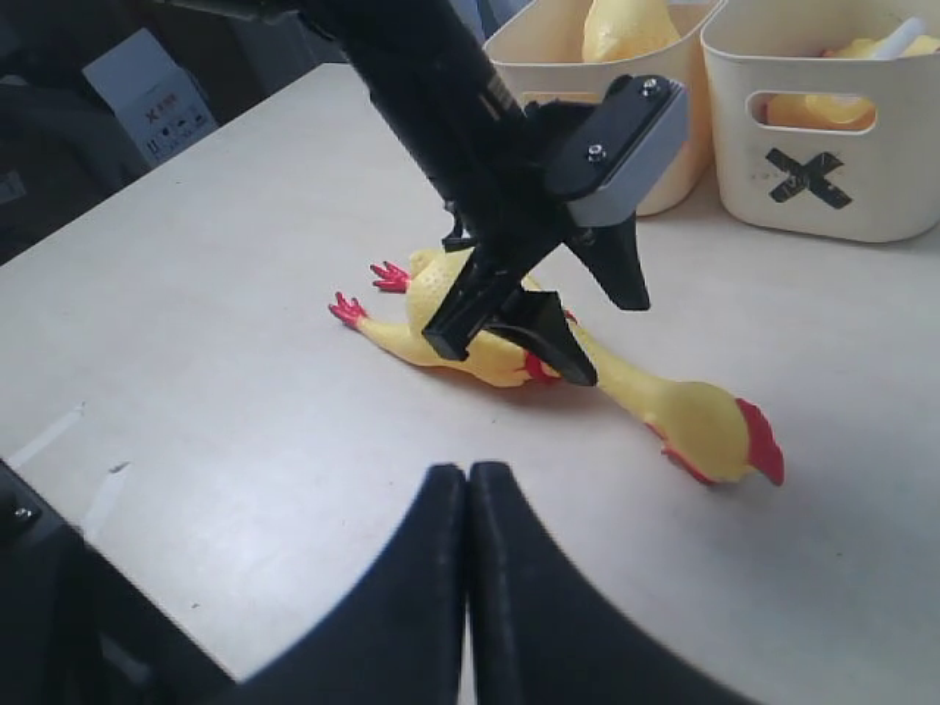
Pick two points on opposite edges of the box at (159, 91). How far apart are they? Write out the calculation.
True size: about 19.4 cm
Opposite edges: (119, 120), (185, 73)
Size in the image = sqrt((185 - 119)^2 + (120 - 73)^2) = 81 px
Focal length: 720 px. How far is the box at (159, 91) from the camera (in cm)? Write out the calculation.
Depth = focal length * true size / size in the image = 720 * 19.4 / 81 = 172.4 cm
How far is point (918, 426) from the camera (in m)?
0.400
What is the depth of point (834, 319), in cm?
47.4
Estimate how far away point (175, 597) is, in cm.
44.7
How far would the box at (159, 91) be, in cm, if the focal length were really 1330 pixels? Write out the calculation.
Depth = focal length * true size / size in the image = 1330 * 19.4 / 81 = 318.5 cm
